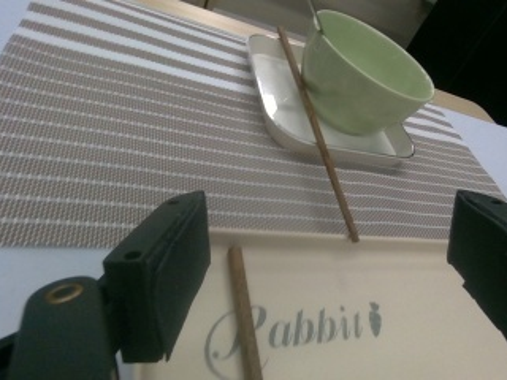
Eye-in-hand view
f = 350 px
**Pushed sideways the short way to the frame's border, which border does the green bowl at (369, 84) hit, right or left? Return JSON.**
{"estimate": "right"}

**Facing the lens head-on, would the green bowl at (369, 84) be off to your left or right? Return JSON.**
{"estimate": "left"}

